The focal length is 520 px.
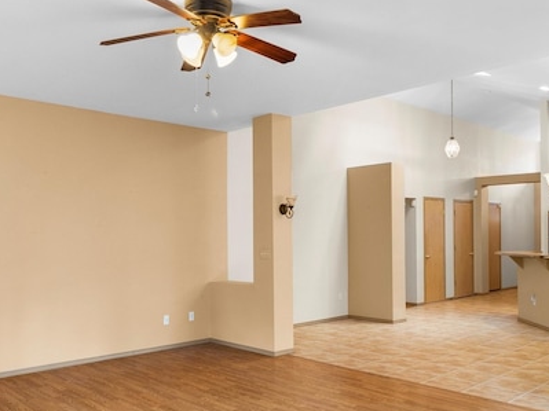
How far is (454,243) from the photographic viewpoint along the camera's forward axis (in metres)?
10.8

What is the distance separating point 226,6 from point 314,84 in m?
1.98

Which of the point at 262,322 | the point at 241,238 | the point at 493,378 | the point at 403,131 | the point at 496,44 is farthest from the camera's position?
the point at 403,131

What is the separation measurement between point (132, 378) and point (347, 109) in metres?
5.67

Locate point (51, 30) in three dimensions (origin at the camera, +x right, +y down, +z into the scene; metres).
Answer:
(-1.53, -1.19, 3.64)

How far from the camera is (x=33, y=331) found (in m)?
5.18

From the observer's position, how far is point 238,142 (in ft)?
23.8

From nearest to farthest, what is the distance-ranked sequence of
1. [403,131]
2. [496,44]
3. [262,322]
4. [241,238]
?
[496,44] → [262,322] → [241,238] → [403,131]

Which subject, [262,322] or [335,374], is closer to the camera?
[335,374]

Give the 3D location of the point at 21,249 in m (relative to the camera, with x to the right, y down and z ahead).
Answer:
(-2.56, 0.45, 5.18)

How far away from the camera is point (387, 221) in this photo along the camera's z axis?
8134mm

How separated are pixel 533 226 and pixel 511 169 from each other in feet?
6.16

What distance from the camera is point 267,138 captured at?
614cm

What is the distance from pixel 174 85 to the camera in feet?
16.3

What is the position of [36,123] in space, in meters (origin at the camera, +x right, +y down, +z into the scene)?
(-2.46, -0.85, 5.39)

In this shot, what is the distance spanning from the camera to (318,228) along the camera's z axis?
8.19 meters

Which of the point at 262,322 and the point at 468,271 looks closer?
the point at 262,322

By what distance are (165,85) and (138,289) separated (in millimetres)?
2453

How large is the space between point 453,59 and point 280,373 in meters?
3.28

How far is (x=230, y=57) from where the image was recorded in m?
3.14

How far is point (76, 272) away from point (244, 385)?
2.26 meters

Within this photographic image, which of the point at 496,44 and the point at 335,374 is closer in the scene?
the point at 496,44

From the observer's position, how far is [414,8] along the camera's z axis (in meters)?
3.38
